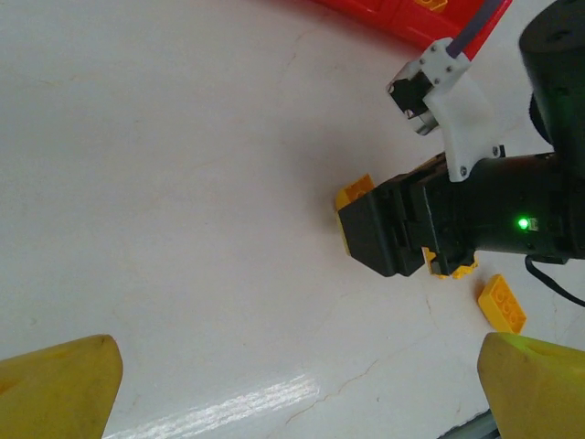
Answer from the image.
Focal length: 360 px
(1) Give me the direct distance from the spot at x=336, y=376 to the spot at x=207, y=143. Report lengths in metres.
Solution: Roughly 0.203 m.
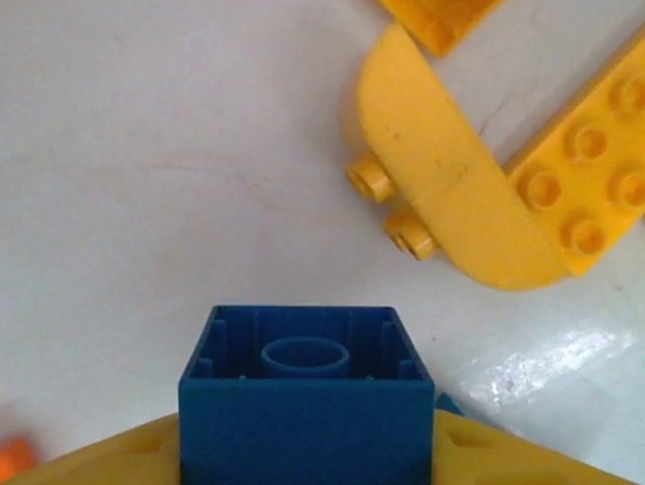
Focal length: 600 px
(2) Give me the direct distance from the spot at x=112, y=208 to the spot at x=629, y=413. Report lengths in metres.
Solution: Roughly 0.147 m.
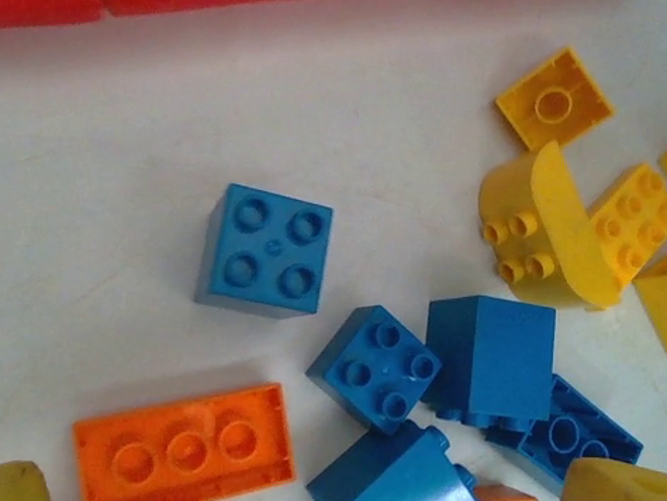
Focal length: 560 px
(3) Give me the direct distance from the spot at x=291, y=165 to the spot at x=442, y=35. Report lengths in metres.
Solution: Roughly 0.088 m.
